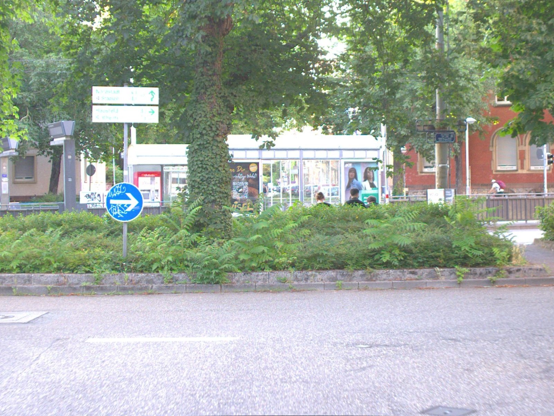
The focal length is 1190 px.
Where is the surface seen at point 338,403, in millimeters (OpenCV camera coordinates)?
(429, 1343, 8243)

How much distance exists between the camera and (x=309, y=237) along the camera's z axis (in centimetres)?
1815

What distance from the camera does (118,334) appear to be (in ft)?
40.1

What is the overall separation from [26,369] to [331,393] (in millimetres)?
2749

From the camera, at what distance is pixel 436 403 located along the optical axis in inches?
323

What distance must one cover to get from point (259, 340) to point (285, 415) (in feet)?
12.1

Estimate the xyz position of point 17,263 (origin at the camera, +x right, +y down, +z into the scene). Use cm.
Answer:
(-398, 85, 1822)

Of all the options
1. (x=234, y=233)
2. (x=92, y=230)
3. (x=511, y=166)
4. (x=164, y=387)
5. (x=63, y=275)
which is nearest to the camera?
(x=164, y=387)

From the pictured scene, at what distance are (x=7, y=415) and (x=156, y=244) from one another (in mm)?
11921

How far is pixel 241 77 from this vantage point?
20842mm

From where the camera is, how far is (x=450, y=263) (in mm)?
18002

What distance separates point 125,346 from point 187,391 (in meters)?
2.68

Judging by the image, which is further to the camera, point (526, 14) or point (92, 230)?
point (92, 230)

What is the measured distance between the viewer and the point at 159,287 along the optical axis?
17490mm

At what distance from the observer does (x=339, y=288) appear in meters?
17.5

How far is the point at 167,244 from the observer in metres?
17.9

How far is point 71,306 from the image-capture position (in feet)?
50.4

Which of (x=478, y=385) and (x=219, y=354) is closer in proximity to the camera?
(x=478, y=385)

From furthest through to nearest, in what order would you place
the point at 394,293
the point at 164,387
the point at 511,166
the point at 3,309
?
the point at 511,166 → the point at 394,293 → the point at 3,309 → the point at 164,387

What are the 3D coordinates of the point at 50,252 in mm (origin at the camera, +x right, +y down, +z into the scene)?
(-3483, 671, 18227)

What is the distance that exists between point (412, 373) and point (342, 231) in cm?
1115

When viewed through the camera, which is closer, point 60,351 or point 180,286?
point 60,351

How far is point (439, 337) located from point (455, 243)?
21.9 feet
